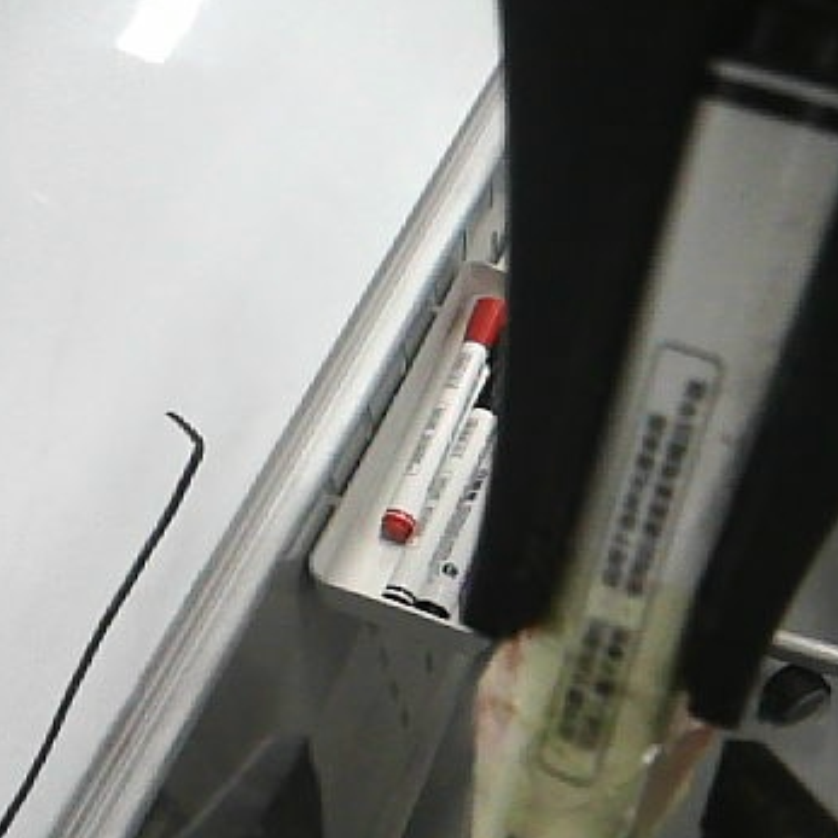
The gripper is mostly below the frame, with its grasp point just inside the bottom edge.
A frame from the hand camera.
[INFO] gripper advance needed to reach the marker near (455, 472): 424 millimetres.
[INFO] required lateral move for the marker near (455, 472): Left.
